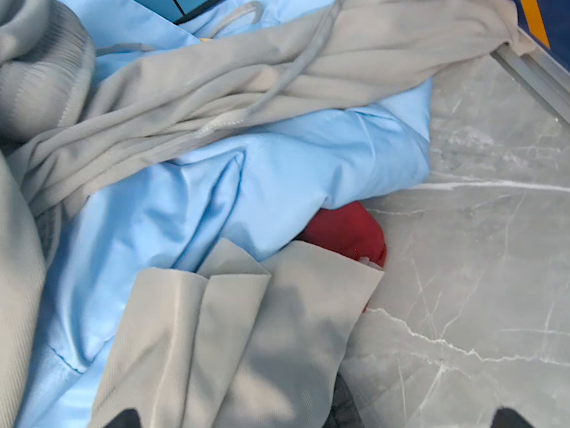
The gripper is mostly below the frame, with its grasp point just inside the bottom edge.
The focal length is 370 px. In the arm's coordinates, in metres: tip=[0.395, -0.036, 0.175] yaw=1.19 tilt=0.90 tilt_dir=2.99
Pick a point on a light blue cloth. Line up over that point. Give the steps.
Light blue cloth: pixel (248, 187)
Spot straight below the gripper: (382, 400)
Error right in the image: about -0.061 m
Error up in the image: about 0.109 m
Image right, in the arm's axes = (cos(yaw), sin(yaw)) = (cos(1.19), sin(1.19)) = (0.372, 0.928)
Image up, in the arm's axes = (-sin(yaw), cos(yaw)) = (-0.928, 0.372)
Move = error right * image right + error up * image up = -0.061 * (0.372, 0.928) + 0.109 * (-0.928, 0.372) = (-0.124, -0.016) m
Target = tip + move = (0.395, -0.036) + (-0.124, -0.016) = (0.271, -0.052) m
Length of the move = sqrt((-0.124)^2 + (-0.016)^2) = 0.125 m
Already lined up (within 0.02 m)? 0.125 >= 0.02, so no
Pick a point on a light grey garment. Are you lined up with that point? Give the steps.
Light grey garment: pixel (230, 341)
Spot straight below the gripper: (382, 400)
Error right in the image: about -0.061 m
Error up in the image: about 0.027 m
Image right, in the arm's axes = (cos(yaw), sin(yaw)) = (cos(1.19), sin(1.19)) = (0.372, 0.928)
Image up, in the arm's axes = (-sin(yaw), cos(yaw)) = (-0.928, 0.372)
Move = error right * image right + error up * image up = -0.061 * (0.372, 0.928) + 0.027 * (-0.928, 0.372) = (-0.048, -0.047) m
Target = tip + move = (0.395, -0.036) + (-0.048, -0.047) = (0.347, -0.083) m
Length of the move = sqrt((-0.048)^2 + (-0.047)^2) = 0.067 m
Lined up (within 0.02 m)? 0.067 >= 0.02, so no
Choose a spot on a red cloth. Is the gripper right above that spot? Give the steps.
Red cloth: pixel (345, 231)
Spot straight below the gripper: (382, 400)
Error right in the image: about -0.013 m
Error up in the image: about 0.097 m
Image right, in the arm's axes = (cos(yaw), sin(yaw)) = (cos(1.19), sin(1.19)) = (0.372, 0.928)
Image up, in the arm's axes = (-sin(yaw), cos(yaw)) = (-0.928, 0.372)
Move = error right * image right + error up * image up = -0.013 * (0.372, 0.928) + 0.097 * (-0.928, 0.372) = (-0.095, 0.024) m
Target = tip + move = (0.395, -0.036) + (-0.095, 0.024) = (0.300, -0.012) m
Length of the move = sqrt((-0.095)^2 + 0.024^2) = 0.098 m
Lined up (within 0.02 m)? 0.098 >= 0.02, so no
